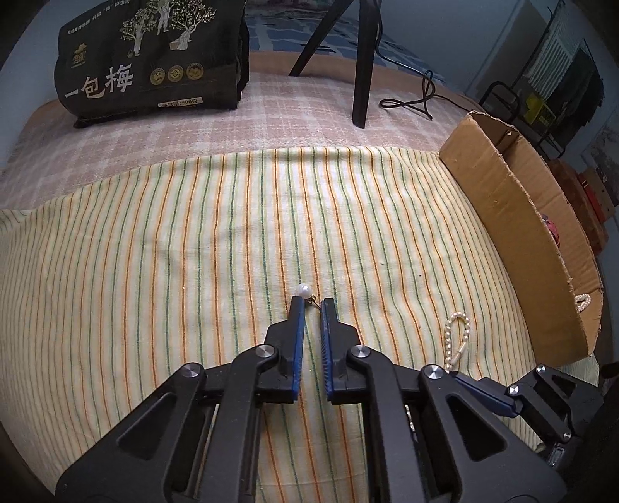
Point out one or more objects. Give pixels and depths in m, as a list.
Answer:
- pearl earring [304, 290]: 0.124 m
- striped cloth [154, 252]: 0.118 m

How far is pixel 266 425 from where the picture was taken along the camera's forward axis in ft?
0.295

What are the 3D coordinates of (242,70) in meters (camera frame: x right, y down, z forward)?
(-0.071, -0.184, 0.196)

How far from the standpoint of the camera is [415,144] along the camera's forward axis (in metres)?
0.220

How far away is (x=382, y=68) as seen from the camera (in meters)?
0.339

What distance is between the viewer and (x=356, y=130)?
0.212m

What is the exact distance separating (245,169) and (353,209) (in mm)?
79

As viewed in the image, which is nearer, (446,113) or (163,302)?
(163,302)

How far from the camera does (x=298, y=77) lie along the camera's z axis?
252 millimetres

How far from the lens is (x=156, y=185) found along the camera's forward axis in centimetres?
13.8

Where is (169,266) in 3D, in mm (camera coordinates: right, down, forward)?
(-79, 12, 117)

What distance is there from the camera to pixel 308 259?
13.5cm

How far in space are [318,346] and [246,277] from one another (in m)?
0.052

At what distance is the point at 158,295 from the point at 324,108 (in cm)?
22.6

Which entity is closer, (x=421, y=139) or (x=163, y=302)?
(x=163, y=302)

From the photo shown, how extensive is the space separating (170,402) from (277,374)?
0.118 ft

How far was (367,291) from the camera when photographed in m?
0.132
